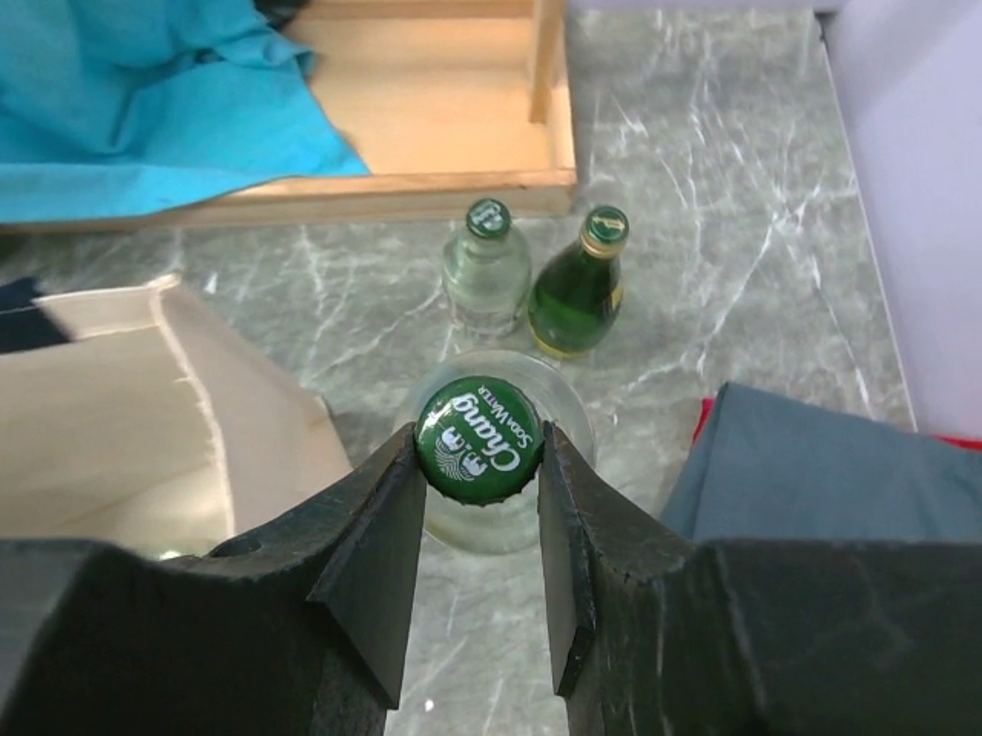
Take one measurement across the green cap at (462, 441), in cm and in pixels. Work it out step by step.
Real span ≈ 2.9 cm
Edges: (416, 441), (542, 441)
Span in pixels = 542 - 416 = 126 px
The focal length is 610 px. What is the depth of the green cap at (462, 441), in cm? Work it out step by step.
Distance from the camera = focal length × real span / span in pixels = 610 × 2.9 / 126 = 14.0 cm
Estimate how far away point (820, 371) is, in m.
0.525
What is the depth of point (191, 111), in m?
0.539
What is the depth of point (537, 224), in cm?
55.0
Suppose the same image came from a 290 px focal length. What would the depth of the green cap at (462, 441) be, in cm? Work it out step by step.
Distance from the camera = focal length × real span / span in pixels = 290 × 2.9 / 126 = 6.7 cm
